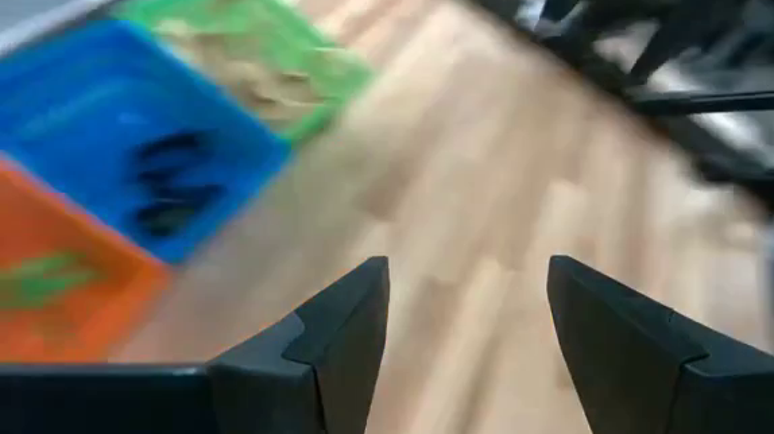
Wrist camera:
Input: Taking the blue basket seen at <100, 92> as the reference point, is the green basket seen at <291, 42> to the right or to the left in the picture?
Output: right
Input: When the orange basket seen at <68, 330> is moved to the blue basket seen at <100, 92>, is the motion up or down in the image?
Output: up
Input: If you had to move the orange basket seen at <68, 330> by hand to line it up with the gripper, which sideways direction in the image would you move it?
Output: right
